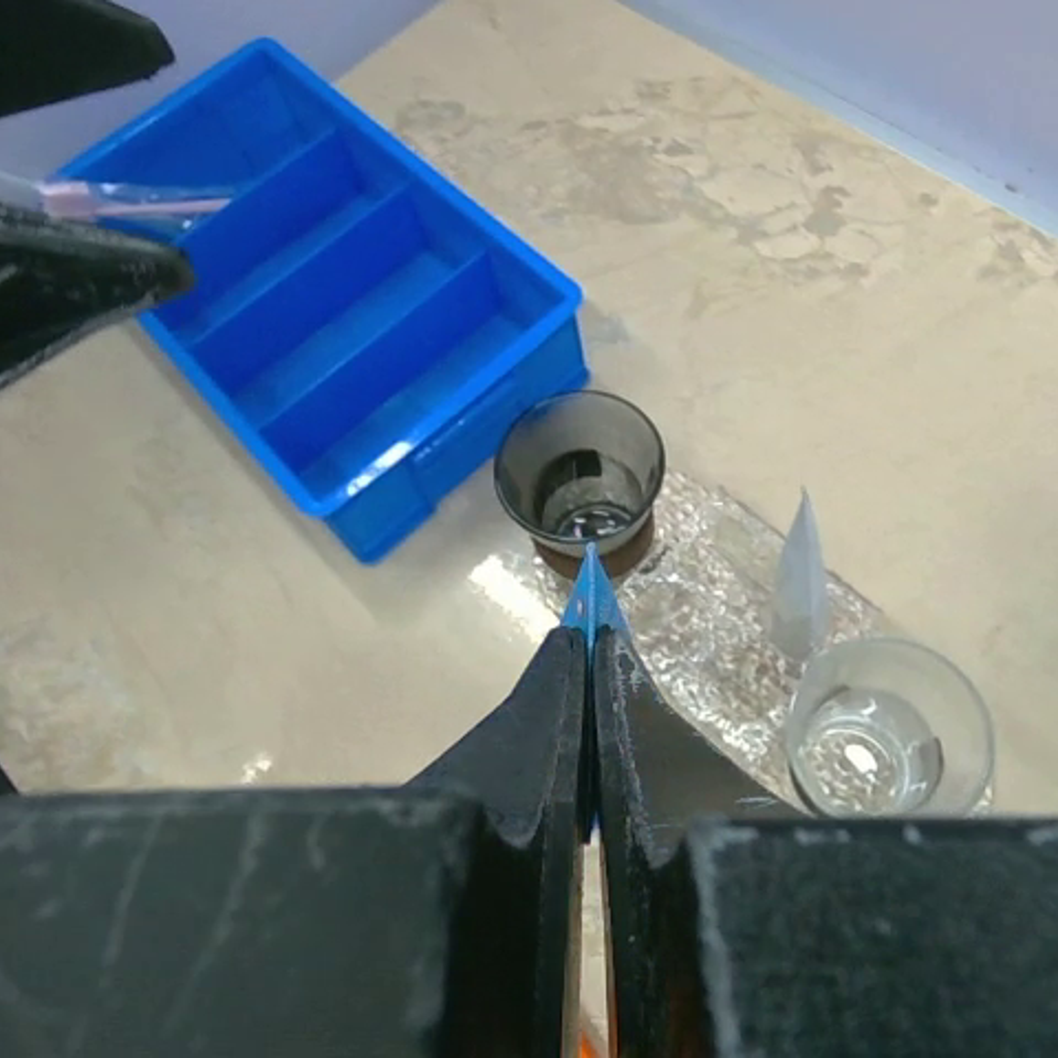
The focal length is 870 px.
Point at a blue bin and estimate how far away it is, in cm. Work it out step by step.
Location: (325, 263)
Opposite edges: (195, 386), (440, 174)
Size in the image = √((440 - 195)² + (386 - 174)²) = 324 px
True size ≈ 19.7 cm
Distance = focal length × true size / size in the image = 870 × 19.7 / 324 = 52.9 cm
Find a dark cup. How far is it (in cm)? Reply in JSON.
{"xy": [578, 468], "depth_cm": 47.6}
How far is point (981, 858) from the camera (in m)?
0.03
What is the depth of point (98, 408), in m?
0.60
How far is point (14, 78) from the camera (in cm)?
24.0
